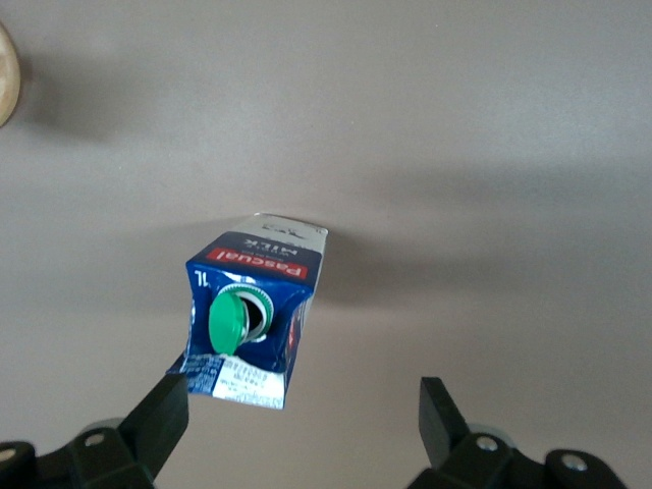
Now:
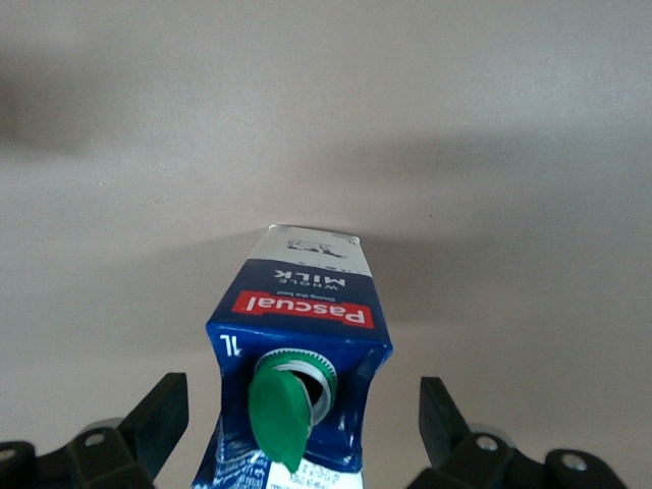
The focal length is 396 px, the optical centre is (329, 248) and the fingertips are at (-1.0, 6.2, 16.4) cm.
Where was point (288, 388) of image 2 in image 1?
[235, 306]
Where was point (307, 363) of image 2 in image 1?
[252, 294]
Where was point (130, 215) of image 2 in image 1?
[141, 195]
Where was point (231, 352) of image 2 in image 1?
[201, 284]
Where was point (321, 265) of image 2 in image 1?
[283, 240]
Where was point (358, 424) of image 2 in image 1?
[285, 342]
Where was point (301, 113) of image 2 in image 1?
[287, 124]
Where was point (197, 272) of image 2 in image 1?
[191, 246]
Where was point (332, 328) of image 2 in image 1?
[274, 275]
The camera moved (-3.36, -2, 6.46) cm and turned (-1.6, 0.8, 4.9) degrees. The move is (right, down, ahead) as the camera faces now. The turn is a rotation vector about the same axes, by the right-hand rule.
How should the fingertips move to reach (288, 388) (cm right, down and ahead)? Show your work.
Match in image 1: (235, 306)
Lens distortion: small
Without the rotation = (235, 306) rotated by (1.6, -0.8, -4.9) degrees = (234, 303)
Parallax in y = 303 - 388 = -85 px
Pixels from centre = 303 - 248 = 55 px
Depth = (focal length * move down - pixels from centre * move ahead) / parallax = (396 * (-2) - 55 * 6.46) / (-85) = (-792 - 355.3) / (-85) = -1147.3 / (-85) = 13.5 cm
Right of the camera = (x - centre x) * depth / focal length = (288 - 329) * 13.5 / 396 = -1.4 cm
Down from the camera = (y - centre y) * depth / focal length = (388 - 248) * 13.5 / 396 = 4.8 cm
From the fingertips = (right, down, depth) - fingertips = (-1.4, 4.8, 13.5) - (-1.0, 6.2, 16.4) = (-0.4, -1.4, -2.9) cm
Between the fingers? maybe
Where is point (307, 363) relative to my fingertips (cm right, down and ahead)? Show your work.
Match in image 1: (252, 294)
Lens distortion: small
Without the rotation = (252, 294) rotated by (1.6, -0.8, -4.9) degrees = (250, 290)
Parallax in y = 290 - 363 = -73 px
Pixels from centre = 290 - 248 = 42 px
Depth = (focal length * move down - pixels from centre * move ahead) / parallax = (396 * (-2) - 42 * 6.46) / (-73) = (-792 - 271.32) / (-73) = -1063.32 / (-73) = 14.6 cm
Right of the camera = (x - centre x) * depth / focal length = (307 - 329) * 14.6 / 396 = -0.8 cm
Down from the camera = (y - centre y) * depth / focal length = (363 - 248) * 14.6 / 396 = 4.2 cm
From the fingertips = (right, down, depth) - fingertips = (-0.8, 4.2, 14.6) - (-1.0, 6.2, 16.4) = (0.2, -2.0, -1.8) cm
Between the fingers? no
